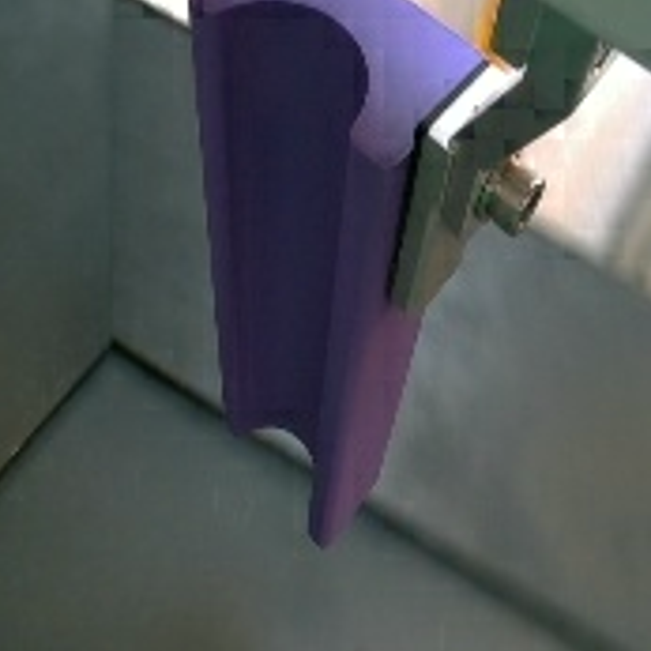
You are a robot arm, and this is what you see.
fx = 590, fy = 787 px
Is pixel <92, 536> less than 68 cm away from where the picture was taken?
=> yes
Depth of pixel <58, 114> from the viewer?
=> Roughly 39.3 cm.
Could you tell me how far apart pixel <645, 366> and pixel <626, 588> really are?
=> About 12.2 cm.
